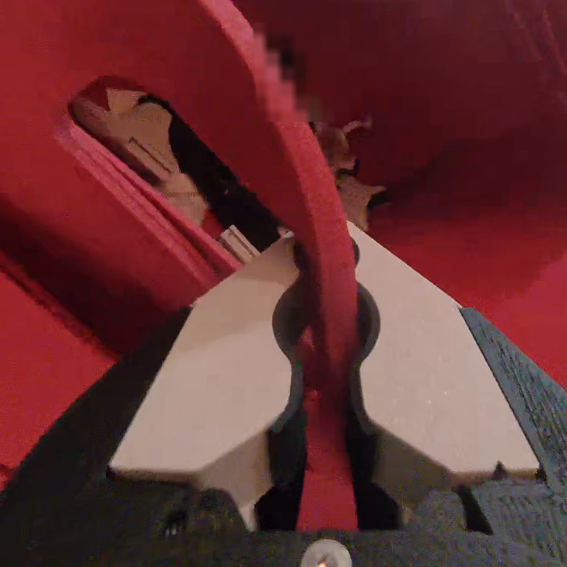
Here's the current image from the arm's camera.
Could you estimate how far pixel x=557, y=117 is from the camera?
313 mm

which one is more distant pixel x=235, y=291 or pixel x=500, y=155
pixel x=500, y=155

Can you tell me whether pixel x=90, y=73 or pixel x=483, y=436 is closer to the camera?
pixel x=483, y=436

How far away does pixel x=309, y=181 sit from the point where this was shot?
93 mm

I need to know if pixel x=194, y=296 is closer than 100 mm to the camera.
no

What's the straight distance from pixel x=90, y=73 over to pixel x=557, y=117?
336 mm

